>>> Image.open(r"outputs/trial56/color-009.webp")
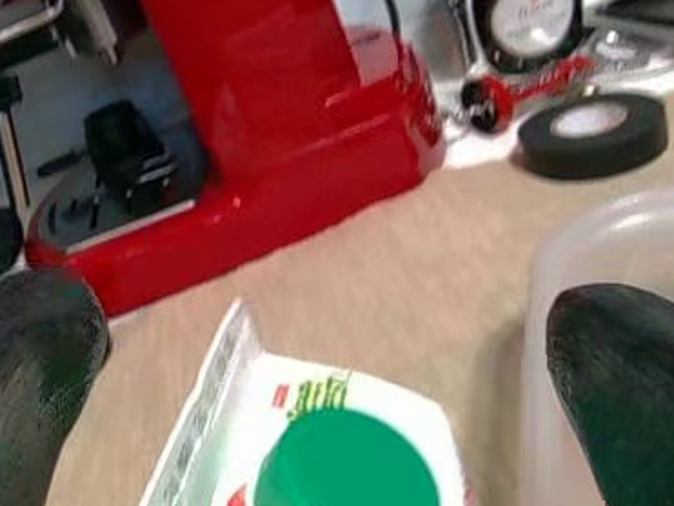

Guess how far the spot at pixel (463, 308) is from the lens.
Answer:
The range from the camera to the spot at pixel (463, 308) is 12.2 inches.
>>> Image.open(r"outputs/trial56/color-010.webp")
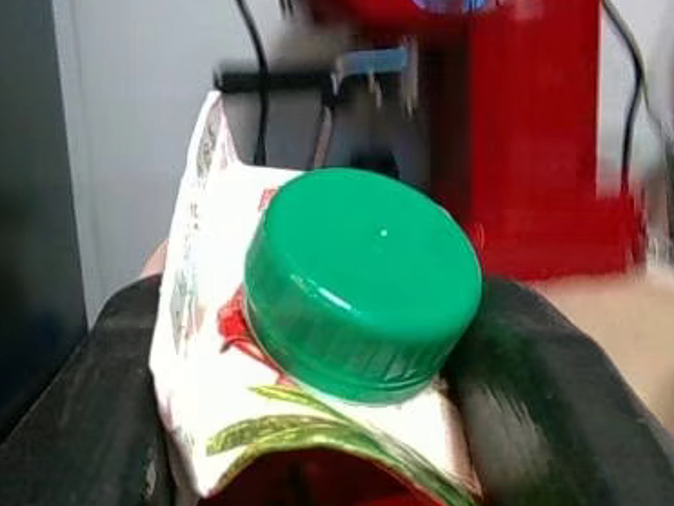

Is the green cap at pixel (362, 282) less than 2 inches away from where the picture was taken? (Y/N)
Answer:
N
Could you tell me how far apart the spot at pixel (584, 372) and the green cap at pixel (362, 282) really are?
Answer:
Going straight from the spot at pixel (584, 372) to the green cap at pixel (362, 282) covers 0.9 inches.
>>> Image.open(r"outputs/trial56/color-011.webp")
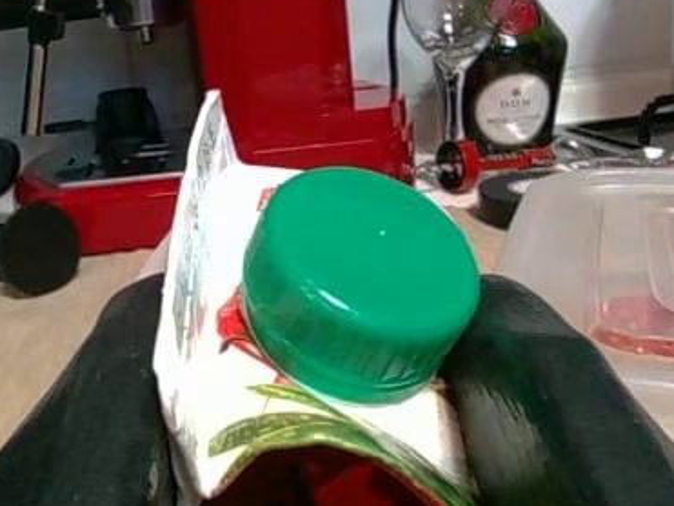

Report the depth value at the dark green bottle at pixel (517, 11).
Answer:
The dark green bottle at pixel (517, 11) lies at roughly 22.2 inches from the camera.
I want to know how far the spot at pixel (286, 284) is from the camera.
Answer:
Looking through the camera, the spot at pixel (286, 284) is about 2.9 inches away.
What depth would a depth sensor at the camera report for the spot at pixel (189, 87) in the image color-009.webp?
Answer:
From the lens, the spot at pixel (189, 87) in the image color-009.webp is about 15.0 inches away.
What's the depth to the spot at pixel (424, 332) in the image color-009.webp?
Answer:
The spot at pixel (424, 332) in the image color-009.webp is at a depth of 12.0 inches.
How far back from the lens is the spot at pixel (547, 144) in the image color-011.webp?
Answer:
Measured from the camera, the spot at pixel (547, 144) in the image color-011.webp is 23.9 inches away.
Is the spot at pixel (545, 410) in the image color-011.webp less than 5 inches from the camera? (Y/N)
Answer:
Y
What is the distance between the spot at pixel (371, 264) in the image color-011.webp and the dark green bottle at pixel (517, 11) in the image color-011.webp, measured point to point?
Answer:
In the real scene, the spot at pixel (371, 264) in the image color-011.webp and the dark green bottle at pixel (517, 11) in the image color-011.webp are separated by 21.0 inches, point to point.
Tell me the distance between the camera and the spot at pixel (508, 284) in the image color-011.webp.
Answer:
The estimated depth of the spot at pixel (508, 284) in the image color-011.webp from the camera is 3.7 inches.
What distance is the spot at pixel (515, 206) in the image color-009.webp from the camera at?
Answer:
The range from the camera to the spot at pixel (515, 206) in the image color-009.webp is 14.9 inches.
